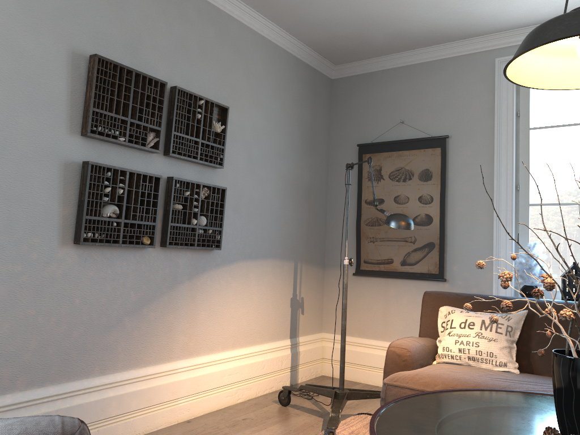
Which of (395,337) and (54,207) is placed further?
(395,337)

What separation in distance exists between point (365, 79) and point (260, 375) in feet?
8.66

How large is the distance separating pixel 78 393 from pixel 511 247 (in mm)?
2944

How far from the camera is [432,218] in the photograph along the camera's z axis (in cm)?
393

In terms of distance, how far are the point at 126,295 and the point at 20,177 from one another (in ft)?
2.75

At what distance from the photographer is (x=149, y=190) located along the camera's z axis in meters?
2.81

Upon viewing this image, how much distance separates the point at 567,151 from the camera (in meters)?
3.51

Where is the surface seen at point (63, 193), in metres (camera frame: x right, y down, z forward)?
(-1.10, -0.10, 2.44)

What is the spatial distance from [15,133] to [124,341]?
1.20 m

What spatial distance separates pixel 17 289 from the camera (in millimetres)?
2258

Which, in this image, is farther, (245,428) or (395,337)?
(395,337)

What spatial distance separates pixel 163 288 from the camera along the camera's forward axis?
295 cm

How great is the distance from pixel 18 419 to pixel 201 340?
1884 millimetres

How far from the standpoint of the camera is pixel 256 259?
3676 mm

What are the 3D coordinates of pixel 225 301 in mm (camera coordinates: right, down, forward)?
(-435, 591, 3399)

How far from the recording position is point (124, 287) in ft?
8.94

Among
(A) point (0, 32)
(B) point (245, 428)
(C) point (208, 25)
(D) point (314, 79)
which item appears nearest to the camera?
(A) point (0, 32)

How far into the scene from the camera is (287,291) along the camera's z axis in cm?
400

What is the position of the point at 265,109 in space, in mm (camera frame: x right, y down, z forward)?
(-182, -794, 3790)

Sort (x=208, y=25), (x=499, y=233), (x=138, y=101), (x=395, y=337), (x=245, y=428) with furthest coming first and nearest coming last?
(x=395, y=337) > (x=499, y=233) > (x=208, y=25) > (x=245, y=428) > (x=138, y=101)

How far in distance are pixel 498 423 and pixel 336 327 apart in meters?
2.70

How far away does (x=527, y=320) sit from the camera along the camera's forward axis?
295 centimetres

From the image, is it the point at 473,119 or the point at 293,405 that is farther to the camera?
the point at 473,119
